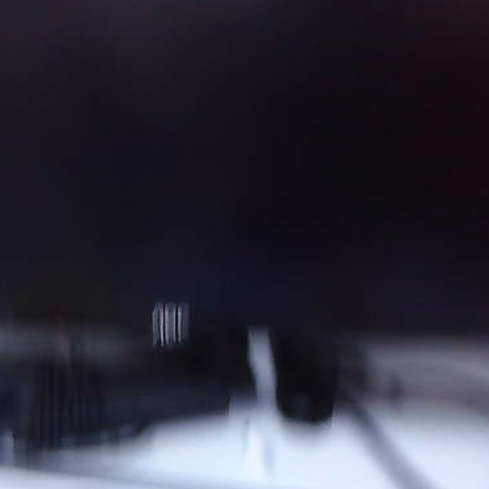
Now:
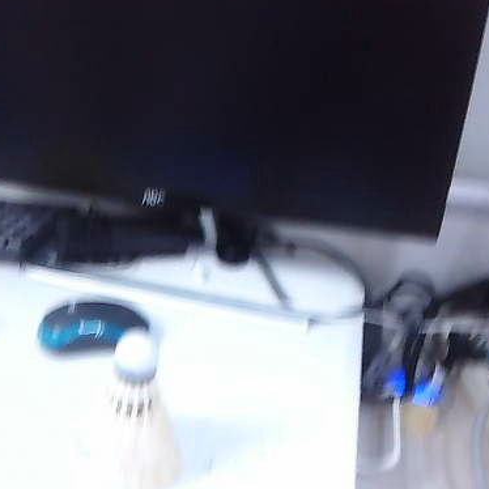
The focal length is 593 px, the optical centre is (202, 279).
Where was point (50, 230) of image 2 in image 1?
[4, 398]
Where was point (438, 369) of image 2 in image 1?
out of view
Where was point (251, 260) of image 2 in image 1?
[338, 416]
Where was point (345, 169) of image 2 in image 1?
out of view
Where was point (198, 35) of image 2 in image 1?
[227, 34]
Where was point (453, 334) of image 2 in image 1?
out of view
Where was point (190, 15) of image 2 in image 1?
[210, 0]
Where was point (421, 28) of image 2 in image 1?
out of view
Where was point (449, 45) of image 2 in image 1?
out of view
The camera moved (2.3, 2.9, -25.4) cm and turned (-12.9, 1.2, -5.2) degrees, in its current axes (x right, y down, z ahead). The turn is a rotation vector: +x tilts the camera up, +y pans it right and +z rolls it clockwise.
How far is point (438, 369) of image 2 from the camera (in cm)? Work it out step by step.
In image 1: out of view, so can't triangulate
Estimated depth ~ 57.6 cm
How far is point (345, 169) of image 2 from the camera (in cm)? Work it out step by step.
In image 1: out of view, so can't triangulate
Estimated depth ~ 52.8 cm
